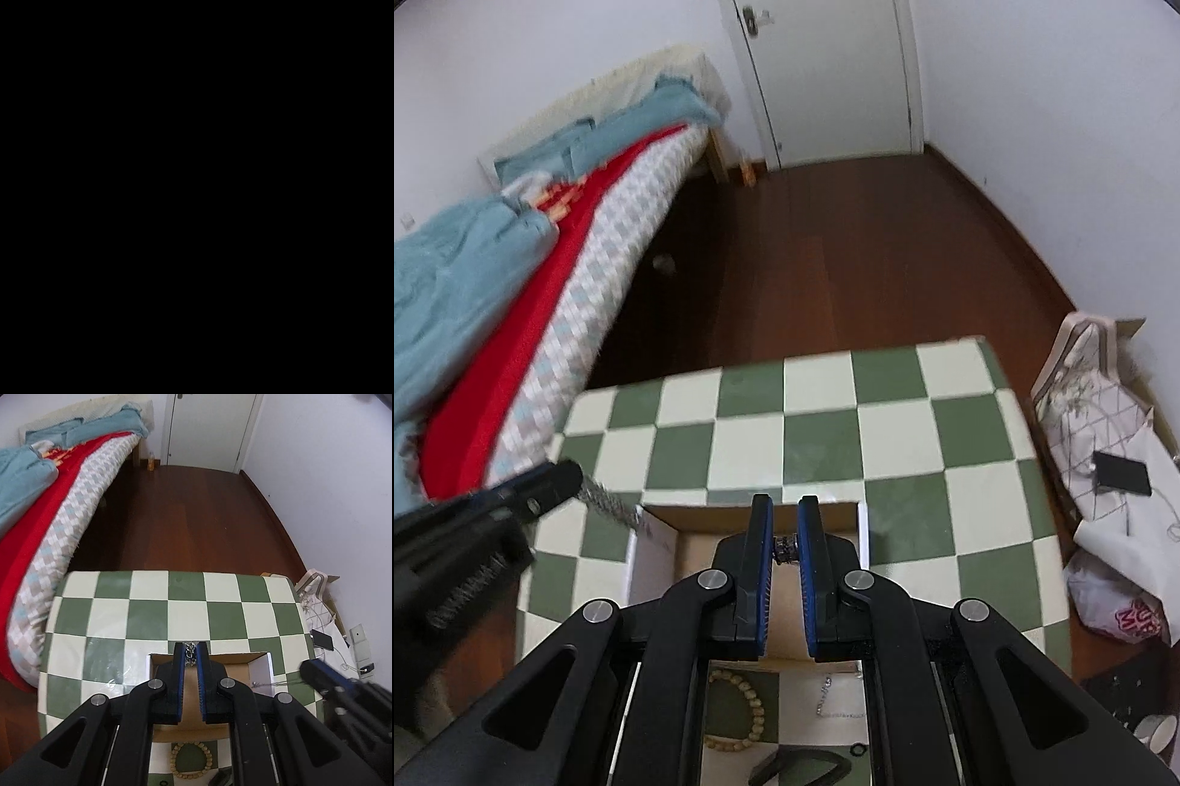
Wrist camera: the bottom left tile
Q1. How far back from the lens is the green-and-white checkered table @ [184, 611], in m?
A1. The depth is 0.345 m.

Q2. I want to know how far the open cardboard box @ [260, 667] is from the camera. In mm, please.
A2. Estimated at 267 mm.

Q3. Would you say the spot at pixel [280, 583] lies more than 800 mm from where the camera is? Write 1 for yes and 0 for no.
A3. 0

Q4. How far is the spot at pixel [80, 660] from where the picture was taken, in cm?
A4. Roughly 25.8 cm from the viewpoint.

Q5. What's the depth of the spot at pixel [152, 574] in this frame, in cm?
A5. Close to 37.7 cm.

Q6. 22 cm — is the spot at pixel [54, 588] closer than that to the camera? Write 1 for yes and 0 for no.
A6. 0

